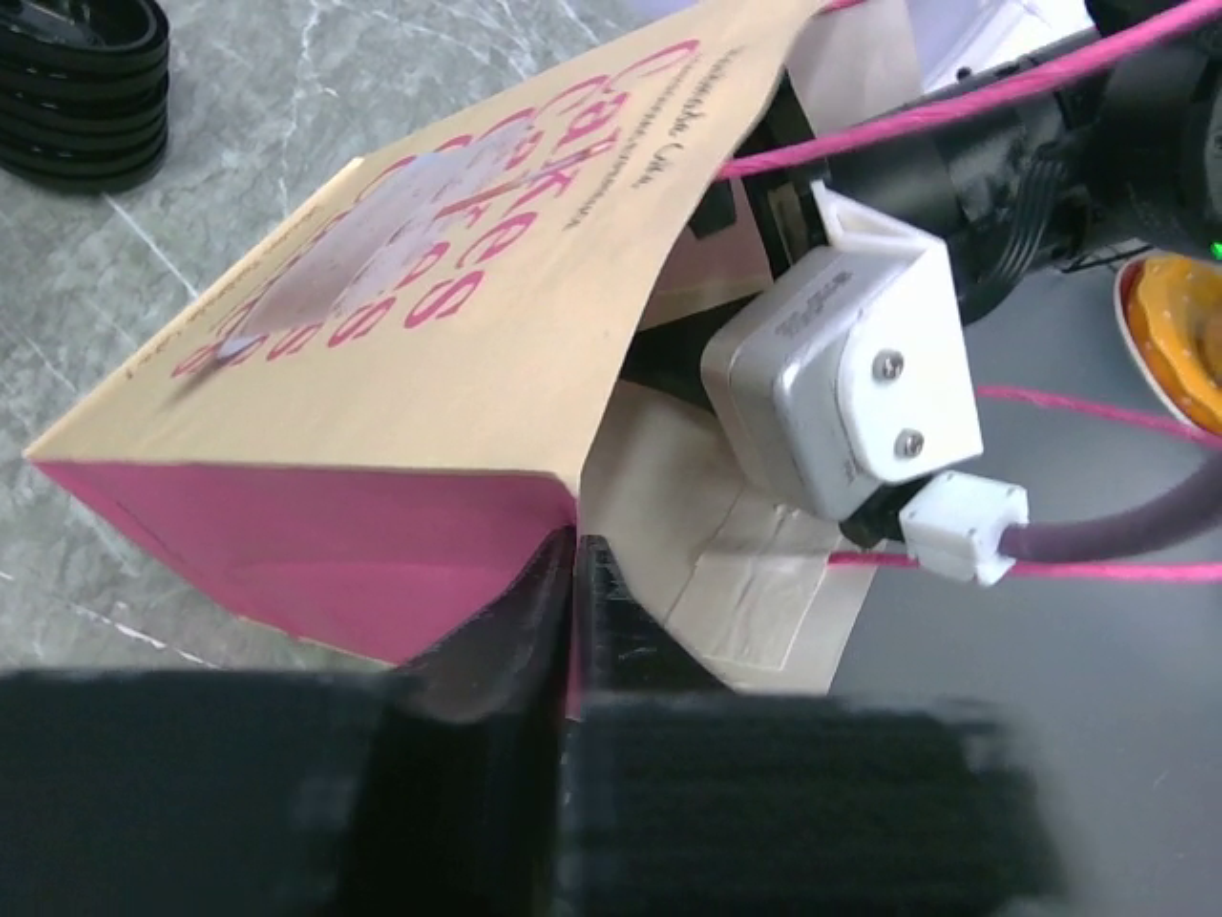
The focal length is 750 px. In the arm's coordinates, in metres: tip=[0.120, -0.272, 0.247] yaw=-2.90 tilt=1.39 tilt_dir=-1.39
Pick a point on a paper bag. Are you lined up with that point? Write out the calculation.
Paper bag: pixel (350, 440)
Going straight down, the gripper lands at: (419, 726)
Gap right in the picture ≈ -0.047 m
Gap up in the picture ≈ 0.023 m
Picture right, in the arm's axes = (cos(yaw), sin(yaw)) = (cos(-2.90), sin(-2.90)) = (-0.971, -0.239)
Picture up, in the arm's axes = (-sin(yaw), cos(yaw)) = (0.239, -0.971)
Move = gap right × picture right + gap up × picture up = -0.047 × (-0.971, -0.239) + 0.023 × (0.239, -0.971) = (0.051, -0.011) m
Goal = tip + move = (0.120, -0.272) + (0.051, -0.011) = (0.171, -0.283) m
Length of the move = √(0.051² + (-0.011)²) = 0.052 m
Lined up (within 0.02 m)? 0.052 ≥ 0.02, so no
